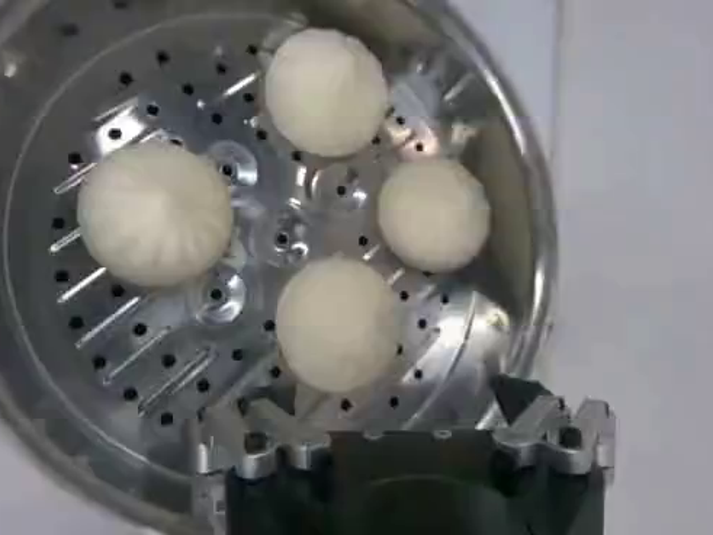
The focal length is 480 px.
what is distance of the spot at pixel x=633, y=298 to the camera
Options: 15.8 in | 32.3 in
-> 15.8 in
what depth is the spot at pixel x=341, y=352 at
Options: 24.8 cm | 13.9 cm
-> 24.8 cm
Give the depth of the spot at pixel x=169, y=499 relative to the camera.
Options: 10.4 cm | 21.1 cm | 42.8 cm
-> 21.1 cm
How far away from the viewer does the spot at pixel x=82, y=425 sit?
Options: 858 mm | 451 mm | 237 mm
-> 237 mm
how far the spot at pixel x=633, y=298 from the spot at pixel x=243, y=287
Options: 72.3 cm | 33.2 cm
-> 33.2 cm
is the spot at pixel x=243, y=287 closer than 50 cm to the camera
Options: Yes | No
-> Yes
